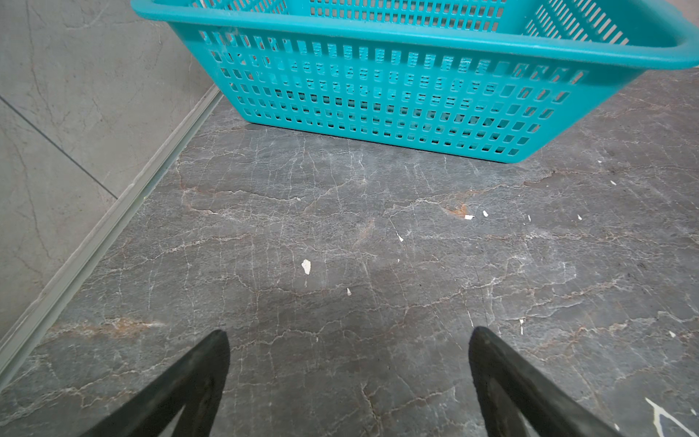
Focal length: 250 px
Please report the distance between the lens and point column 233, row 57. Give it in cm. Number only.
17.8

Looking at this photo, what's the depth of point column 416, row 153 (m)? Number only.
0.233

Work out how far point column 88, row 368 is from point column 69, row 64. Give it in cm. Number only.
23.7

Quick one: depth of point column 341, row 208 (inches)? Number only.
7.9

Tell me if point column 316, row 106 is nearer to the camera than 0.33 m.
yes

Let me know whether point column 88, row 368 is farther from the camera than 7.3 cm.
yes

